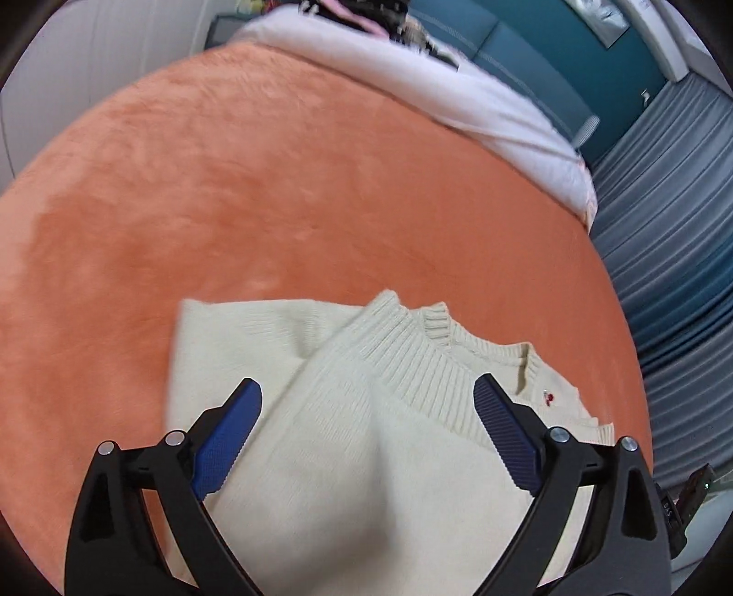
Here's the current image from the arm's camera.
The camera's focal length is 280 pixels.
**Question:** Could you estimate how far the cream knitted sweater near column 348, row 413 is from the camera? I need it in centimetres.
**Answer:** 17.4

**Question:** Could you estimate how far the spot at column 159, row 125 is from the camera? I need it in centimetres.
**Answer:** 21.9

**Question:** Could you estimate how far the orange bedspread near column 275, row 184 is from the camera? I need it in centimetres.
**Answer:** 25.8

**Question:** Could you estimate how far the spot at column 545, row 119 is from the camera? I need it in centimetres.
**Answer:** 97.3

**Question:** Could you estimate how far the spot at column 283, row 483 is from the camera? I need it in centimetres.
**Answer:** 13.5

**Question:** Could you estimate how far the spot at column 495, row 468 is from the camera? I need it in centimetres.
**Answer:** 19.4

